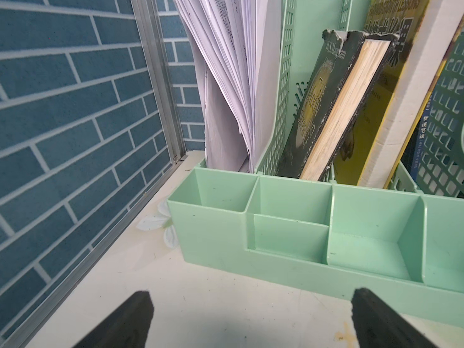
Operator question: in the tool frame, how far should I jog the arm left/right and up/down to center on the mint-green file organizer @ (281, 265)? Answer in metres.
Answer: It's 0.031 metres to the right and 0.089 metres down.
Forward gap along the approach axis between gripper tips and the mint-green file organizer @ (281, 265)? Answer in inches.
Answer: Close to 3.6 inches.
